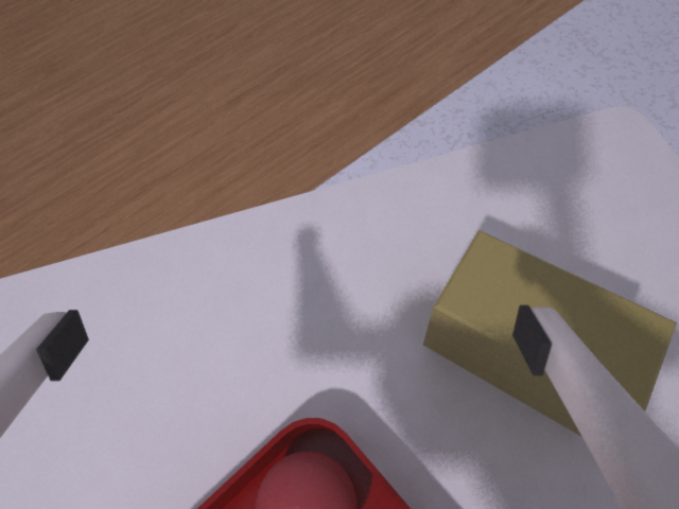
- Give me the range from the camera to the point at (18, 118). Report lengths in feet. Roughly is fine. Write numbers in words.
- five feet
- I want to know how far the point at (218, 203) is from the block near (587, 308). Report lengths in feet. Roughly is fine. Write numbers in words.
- four feet
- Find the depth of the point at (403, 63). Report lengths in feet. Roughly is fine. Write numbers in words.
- five feet
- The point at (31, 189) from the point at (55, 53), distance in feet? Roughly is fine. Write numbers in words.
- two feet
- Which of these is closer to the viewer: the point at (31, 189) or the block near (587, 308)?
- the block near (587, 308)
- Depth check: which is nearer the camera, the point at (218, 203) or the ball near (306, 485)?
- the ball near (306, 485)
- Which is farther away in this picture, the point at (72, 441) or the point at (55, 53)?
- the point at (55, 53)
